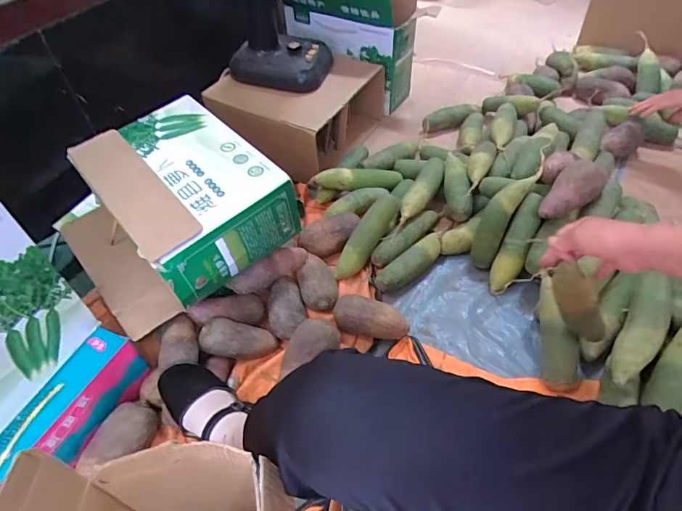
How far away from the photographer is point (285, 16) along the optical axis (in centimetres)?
130.1

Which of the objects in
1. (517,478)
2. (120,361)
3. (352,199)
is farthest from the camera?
(352,199)

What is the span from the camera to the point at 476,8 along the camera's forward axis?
82.75 inches

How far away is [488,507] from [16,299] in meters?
0.623

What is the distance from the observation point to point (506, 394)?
0.376 m

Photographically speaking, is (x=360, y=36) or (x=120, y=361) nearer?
(x=120, y=361)

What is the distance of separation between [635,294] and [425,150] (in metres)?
0.611

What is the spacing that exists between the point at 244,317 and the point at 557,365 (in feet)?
1.822

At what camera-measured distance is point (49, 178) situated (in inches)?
37.61

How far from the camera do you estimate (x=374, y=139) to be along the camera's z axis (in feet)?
4.357

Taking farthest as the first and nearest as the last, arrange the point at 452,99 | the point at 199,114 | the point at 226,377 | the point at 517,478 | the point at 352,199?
1. the point at 452,99
2. the point at 352,199
3. the point at 199,114
4. the point at 226,377
5. the point at 517,478

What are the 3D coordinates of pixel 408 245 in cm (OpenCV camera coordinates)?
(14.6, -2.1, 96.4)

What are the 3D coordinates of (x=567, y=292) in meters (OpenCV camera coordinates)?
(0.329, 0.054, 0.643)

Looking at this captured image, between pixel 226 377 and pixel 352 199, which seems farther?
pixel 352 199

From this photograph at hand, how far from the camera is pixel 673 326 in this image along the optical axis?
0.733 meters

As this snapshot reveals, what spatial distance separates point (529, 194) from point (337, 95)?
522 millimetres

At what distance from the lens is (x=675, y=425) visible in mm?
391

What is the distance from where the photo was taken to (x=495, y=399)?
358 millimetres

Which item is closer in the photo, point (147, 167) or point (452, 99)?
point (147, 167)

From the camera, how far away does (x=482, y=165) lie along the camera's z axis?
0.981 metres

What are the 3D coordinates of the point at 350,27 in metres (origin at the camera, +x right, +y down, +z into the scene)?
(0.025, -0.634, 1.229)

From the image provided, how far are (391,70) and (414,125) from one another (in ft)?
0.646

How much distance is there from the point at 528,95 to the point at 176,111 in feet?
2.972
